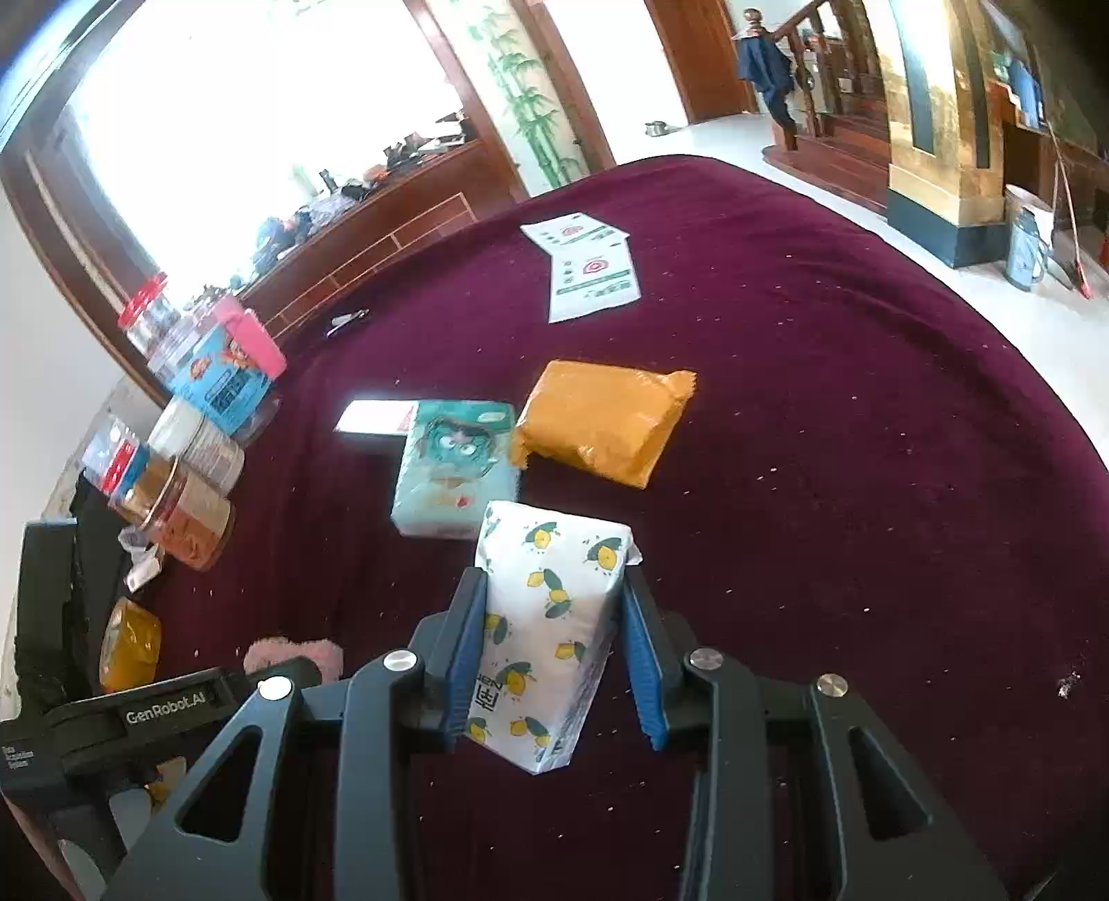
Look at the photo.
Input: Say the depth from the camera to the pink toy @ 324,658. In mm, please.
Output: The camera is 173 millimetres from the pink toy @ 324,658.
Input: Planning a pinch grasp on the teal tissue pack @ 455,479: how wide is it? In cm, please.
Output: Probably around 5.7 centimetres.
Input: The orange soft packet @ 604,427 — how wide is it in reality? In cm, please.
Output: 7.1 centimetres
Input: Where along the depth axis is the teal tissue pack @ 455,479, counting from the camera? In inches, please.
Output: 7.6 inches.
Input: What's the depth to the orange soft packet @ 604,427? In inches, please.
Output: The depth is 7.3 inches.
